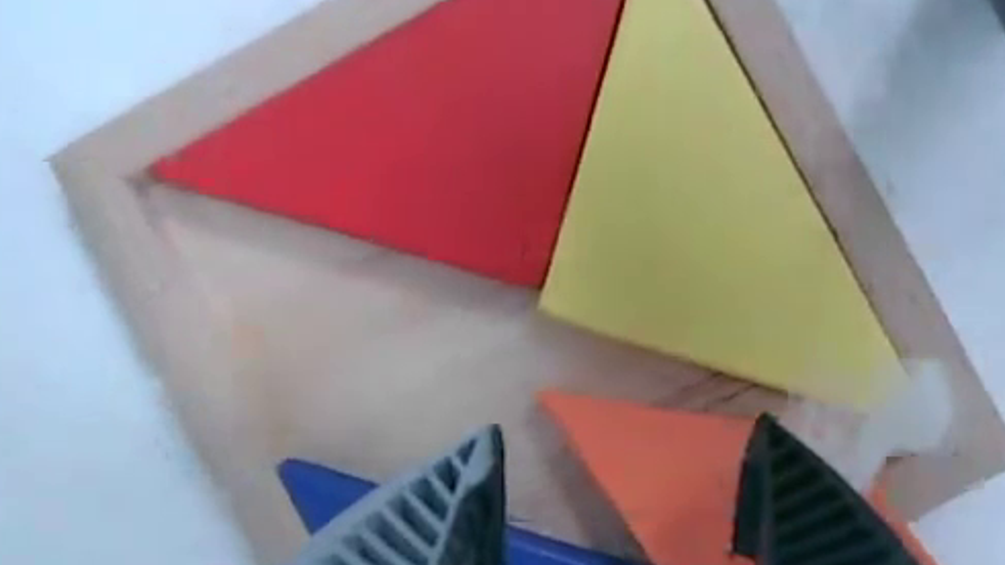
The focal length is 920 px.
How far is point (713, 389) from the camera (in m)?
0.162
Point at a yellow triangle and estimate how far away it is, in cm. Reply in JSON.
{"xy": [696, 252], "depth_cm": 15.8}
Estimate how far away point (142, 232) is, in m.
0.164
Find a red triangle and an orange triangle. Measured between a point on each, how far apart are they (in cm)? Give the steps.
Red triangle: at (432, 148), depth ≈ 15.9 cm
Orange triangle: at (666, 465), depth ≈ 15.9 cm
Difference across the image ≈ 6.8 cm
Depth difference = 15.9 − 15.9 = 0.0 cm
Distance = √(difference across the image² + depth difference²) = √(6.8² + 0.0²) = 6.8 cm
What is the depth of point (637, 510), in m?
0.158
